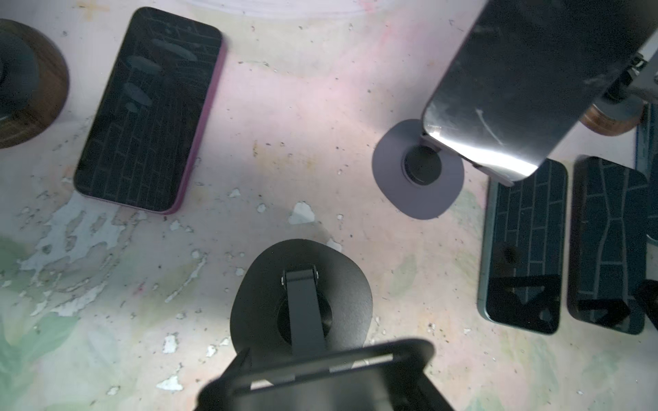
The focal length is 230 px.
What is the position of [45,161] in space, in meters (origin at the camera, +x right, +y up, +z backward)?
(-0.198, 0.044, -0.167)

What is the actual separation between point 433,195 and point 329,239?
0.101 meters

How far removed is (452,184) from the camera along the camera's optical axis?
209 mm

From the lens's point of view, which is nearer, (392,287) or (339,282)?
(339,282)

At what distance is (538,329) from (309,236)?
0.206 metres

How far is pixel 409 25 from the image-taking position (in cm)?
22.8

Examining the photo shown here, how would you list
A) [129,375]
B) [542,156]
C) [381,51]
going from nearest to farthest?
[542,156], [129,375], [381,51]

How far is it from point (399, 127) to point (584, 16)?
11.5cm

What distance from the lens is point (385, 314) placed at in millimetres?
184

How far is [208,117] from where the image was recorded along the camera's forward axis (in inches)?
7.36

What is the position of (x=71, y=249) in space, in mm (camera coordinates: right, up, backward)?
(-174, -15, -161)

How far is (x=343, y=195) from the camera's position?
193mm

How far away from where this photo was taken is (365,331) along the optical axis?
0.144m

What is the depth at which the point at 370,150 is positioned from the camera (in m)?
0.203

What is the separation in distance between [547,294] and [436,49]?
0.771ft

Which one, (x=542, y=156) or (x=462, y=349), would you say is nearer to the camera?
(x=542, y=156)

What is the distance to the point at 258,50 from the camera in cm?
20.2

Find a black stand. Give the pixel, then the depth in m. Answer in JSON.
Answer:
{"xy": [301, 284], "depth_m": 0.127}
